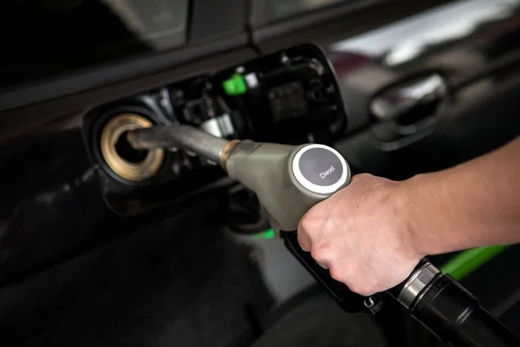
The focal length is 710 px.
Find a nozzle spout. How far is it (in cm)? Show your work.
Position in the image: (179, 140)
Opposite edges: (127, 134), (225, 146)
Apparent size = √((225 - 127)² + (146 - 134)²) = 99 px
Actual size ≈ 9.3 cm
Distance = focal length · actual size / apparent size = 710 · 9.3 / 99 = 66.7 cm
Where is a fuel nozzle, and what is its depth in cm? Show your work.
Position in the image: (263, 168)
Opposite edges: (131, 132), (339, 189)
Apparent size = √((339 - 131)² + (189 - 132)²) = 216 px
Actual size ≈ 17.3 cm
Distance = focal length · actual size / apparent size = 710 · 17.3 / 216 = 56.9 cm
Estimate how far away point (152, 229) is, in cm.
76.5
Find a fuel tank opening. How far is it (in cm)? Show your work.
Position in the image: (127, 153)
Opposite edges: (111, 119), (146, 179)
Apparent size = √((146 - 111)² + (179 - 119)²) = 69 px
Actual size ≈ 7.6 cm
Distance = focal length · actual size / apparent size = 710 · 7.6 / 69 = 78.2 cm
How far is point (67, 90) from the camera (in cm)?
74.9
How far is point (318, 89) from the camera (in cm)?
75.5
